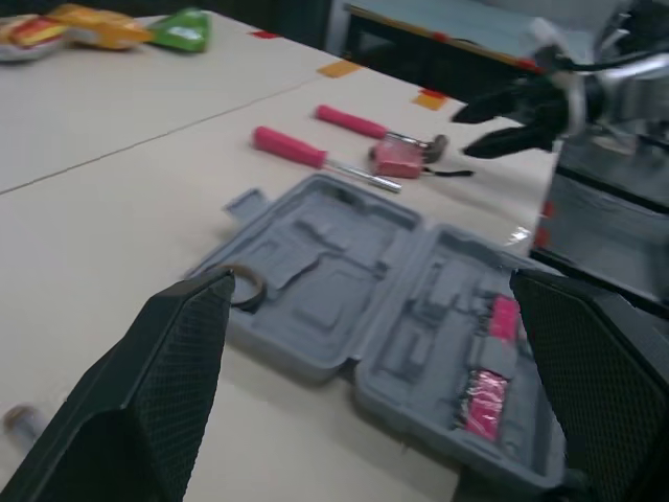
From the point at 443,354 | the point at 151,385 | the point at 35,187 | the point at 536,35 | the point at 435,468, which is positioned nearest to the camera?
the point at 151,385

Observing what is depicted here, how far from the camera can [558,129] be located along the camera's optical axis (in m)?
0.396

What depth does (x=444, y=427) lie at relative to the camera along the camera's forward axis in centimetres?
22.6

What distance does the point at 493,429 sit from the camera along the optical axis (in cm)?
22.3

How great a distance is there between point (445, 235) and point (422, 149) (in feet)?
0.629

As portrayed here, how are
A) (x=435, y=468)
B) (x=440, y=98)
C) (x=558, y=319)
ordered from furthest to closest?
1. (x=440, y=98)
2. (x=435, y=468)
3. (x=558, y=319)

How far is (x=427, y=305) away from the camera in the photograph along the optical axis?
29.5 centimetres

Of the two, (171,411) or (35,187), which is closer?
(171,411)

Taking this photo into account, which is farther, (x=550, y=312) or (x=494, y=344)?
(x=494, y=344)

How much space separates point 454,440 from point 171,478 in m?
0.180

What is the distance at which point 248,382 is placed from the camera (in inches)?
9.09

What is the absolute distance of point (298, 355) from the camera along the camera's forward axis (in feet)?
0.778

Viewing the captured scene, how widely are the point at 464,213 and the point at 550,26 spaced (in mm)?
192

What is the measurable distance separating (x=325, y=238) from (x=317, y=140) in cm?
20.5

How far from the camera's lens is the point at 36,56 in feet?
1.635

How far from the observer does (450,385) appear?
0.829 ft

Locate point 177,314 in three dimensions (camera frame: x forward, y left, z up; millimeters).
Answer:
(71, 28, -11)

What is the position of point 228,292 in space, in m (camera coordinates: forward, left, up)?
(0.094, 0.025, -0.009)

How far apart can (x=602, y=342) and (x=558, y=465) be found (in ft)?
0.607

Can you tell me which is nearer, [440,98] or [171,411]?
[171,411]

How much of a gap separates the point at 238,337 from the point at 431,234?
19.2 centimetres

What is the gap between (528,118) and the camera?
1.356 ft

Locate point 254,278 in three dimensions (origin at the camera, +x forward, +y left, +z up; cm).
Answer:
(27.8, 5.6, -1.7)
